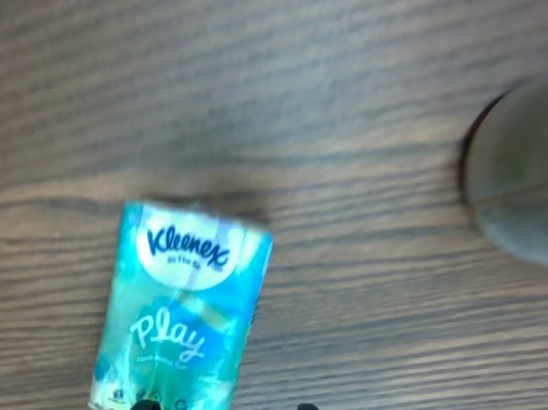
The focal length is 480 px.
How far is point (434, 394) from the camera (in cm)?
18.8
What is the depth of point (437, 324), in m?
0.184
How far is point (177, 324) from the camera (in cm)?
16.1
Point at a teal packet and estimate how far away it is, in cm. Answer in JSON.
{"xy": [190, 263], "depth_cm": 15.8}
